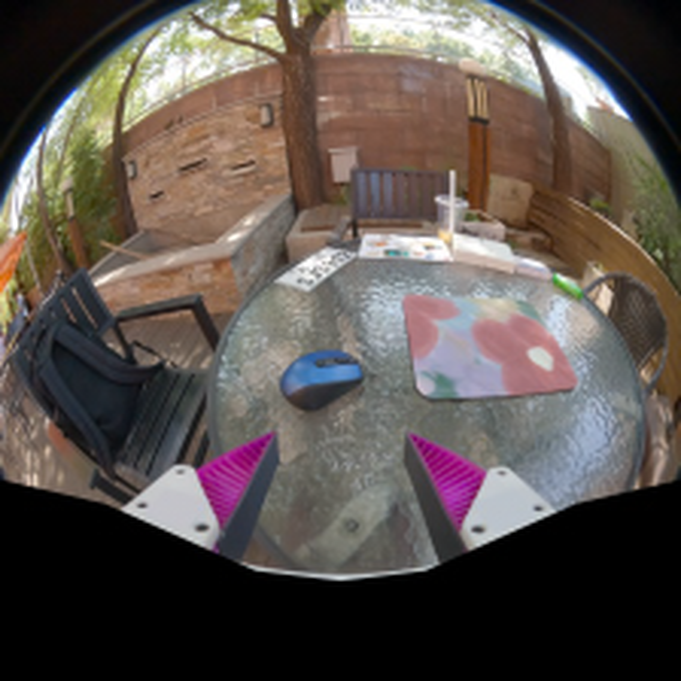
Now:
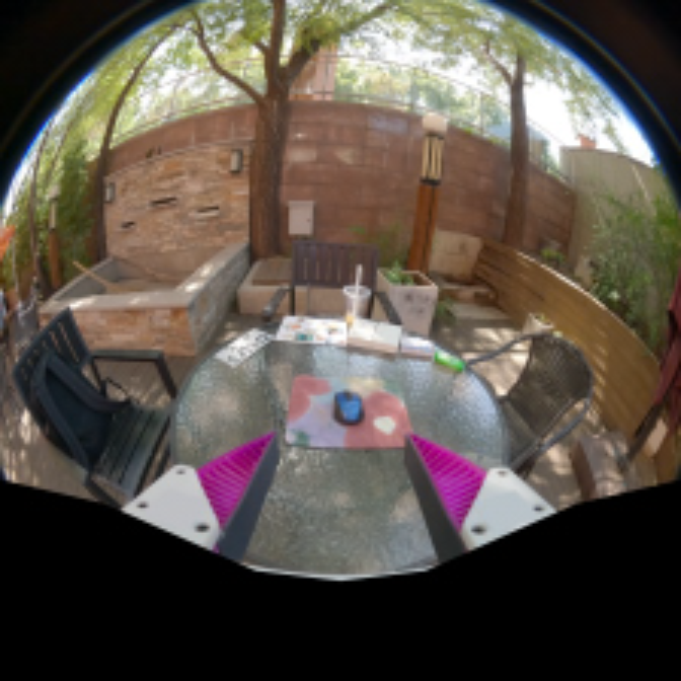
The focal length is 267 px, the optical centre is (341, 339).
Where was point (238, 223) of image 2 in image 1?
[277, 175]
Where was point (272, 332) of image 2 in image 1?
[352, 250]
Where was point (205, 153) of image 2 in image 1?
[230, 113]
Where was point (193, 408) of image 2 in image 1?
[245, 357]
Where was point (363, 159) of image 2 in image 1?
[402, 104]
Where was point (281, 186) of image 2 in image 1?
[318, 135]
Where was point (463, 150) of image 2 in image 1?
[500, 97]
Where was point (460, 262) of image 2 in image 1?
[514, 207]
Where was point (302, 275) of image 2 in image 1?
[364, 206]
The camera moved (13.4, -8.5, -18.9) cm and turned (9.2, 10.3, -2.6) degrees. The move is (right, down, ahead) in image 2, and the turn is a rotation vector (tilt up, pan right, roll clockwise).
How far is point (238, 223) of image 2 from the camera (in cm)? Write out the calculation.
Same point in image 1: (277, 175)
Lens distortion: too large to triangulate
Estimated depth: about 293.8 cm
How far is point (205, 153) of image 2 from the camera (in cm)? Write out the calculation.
Same point in image 1: (230, 113)
Lens distortion: too large to triangulate
Estimated depth: about 234.7 cm
